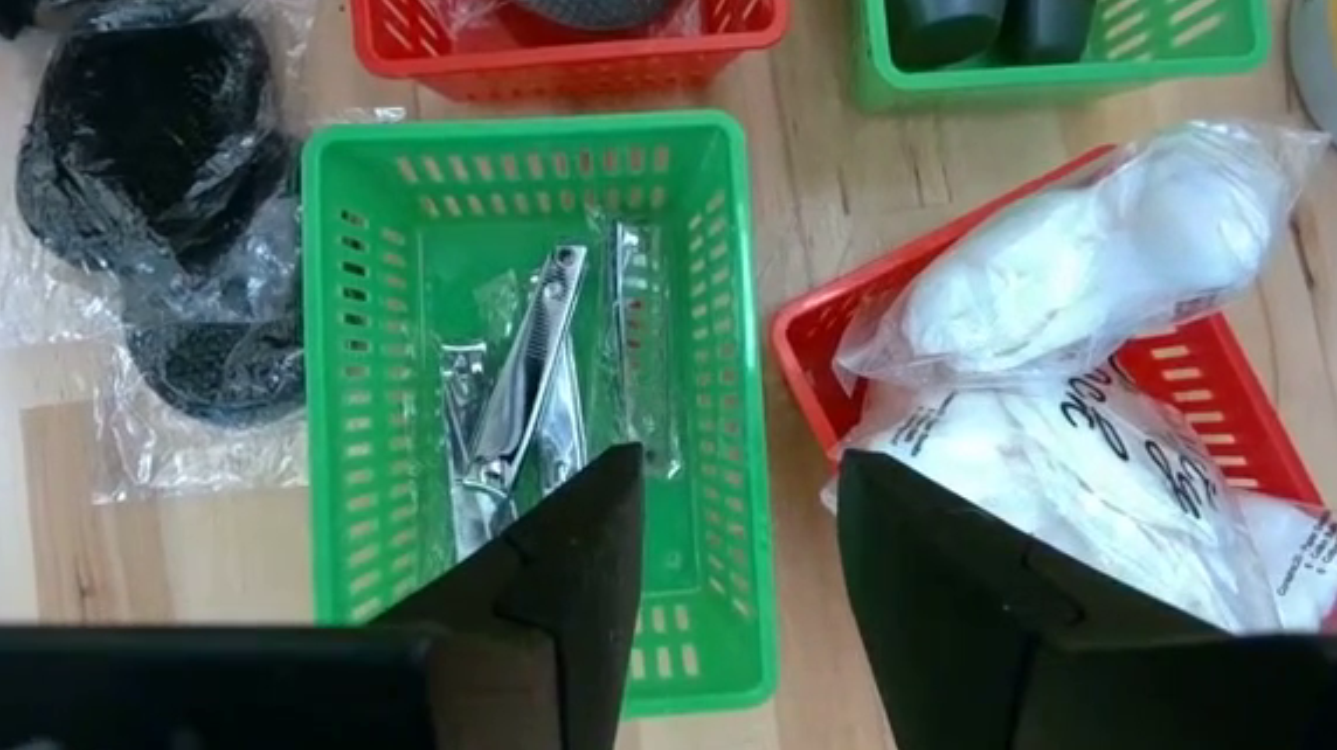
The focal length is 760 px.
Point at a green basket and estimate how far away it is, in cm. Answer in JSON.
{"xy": [442, 199], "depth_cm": 22.7}
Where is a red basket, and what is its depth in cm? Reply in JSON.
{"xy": [510, 61], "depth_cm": 19.5}
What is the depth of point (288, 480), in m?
0.24
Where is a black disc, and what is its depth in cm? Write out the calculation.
Location: (157, 150)
Edges: (20, 161), (281, 135)
Apparent size = √((281 - 20)² + (161 - 135)²) = 262 px
Real size ≈ 7.6 cm
Distance = focal length × real size / apparent size = 760 × 7.6 / 262 = 22.0 cm
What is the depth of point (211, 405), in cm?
23.2
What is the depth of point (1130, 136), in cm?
26.6
